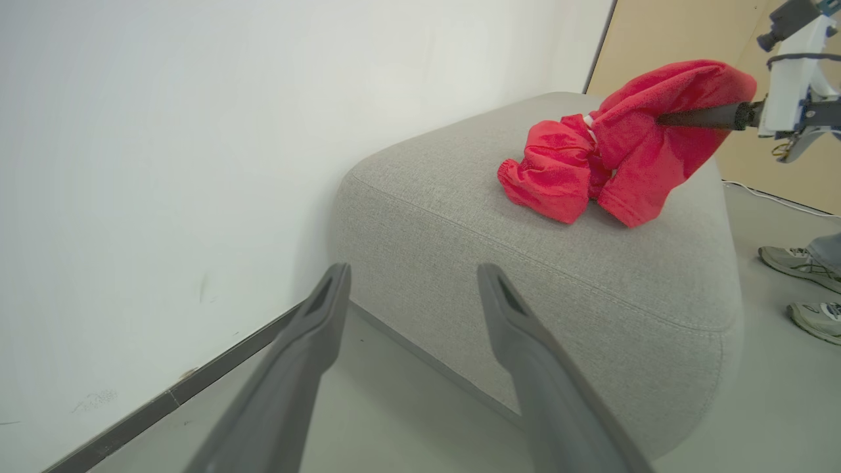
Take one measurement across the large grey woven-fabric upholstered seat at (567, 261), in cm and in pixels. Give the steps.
Real span: about 49.1 cm
Opposite edges: (363, 159), (740, 348)
Span in pixels = sqrt((740 - 363)^2 + (348 - 159)^2) = 422 px
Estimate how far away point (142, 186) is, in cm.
31.9
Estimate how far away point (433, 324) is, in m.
0.42
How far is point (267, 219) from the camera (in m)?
0.46
